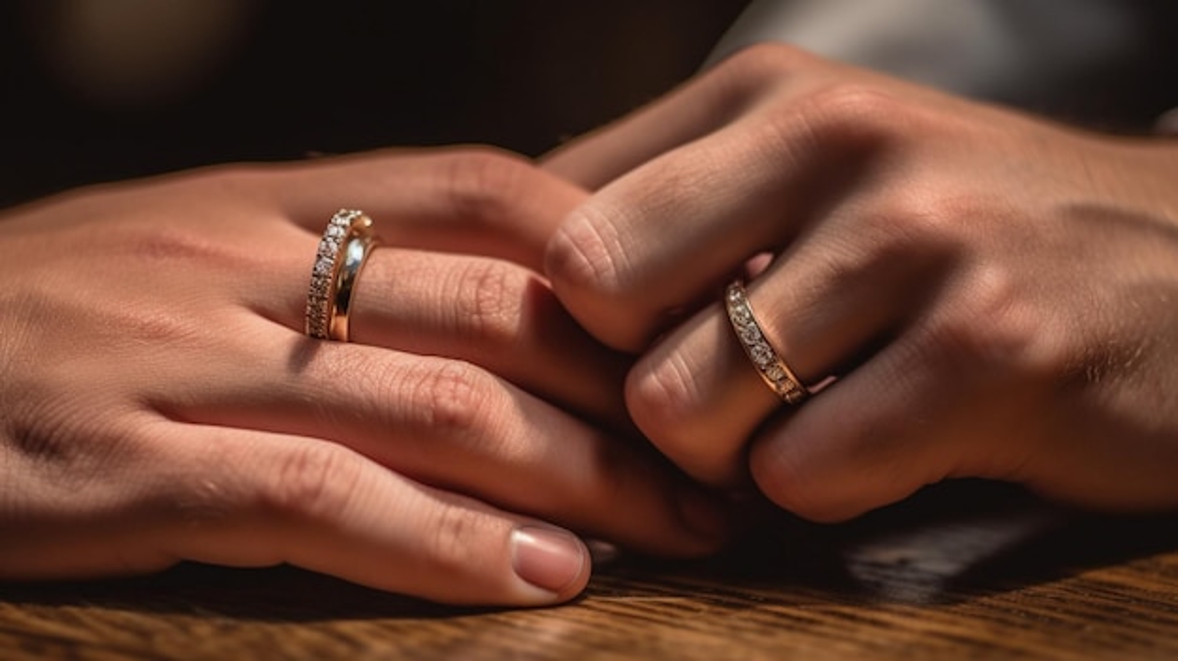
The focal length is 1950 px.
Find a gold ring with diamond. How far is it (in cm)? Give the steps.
Position in the image: (337, 274)
Endpoints: (320, 338), (354, 209)
Apparent span = √((354 - 320)² + (338 - 209)²) = 133 px
True span ≈ 1.9 cm
Depth = focal length × true span / apparent span = 1950 × 1.9 / 133 = 27.9 cm
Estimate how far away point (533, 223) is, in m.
0.298
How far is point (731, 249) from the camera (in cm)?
27.4
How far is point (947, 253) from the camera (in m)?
0.266
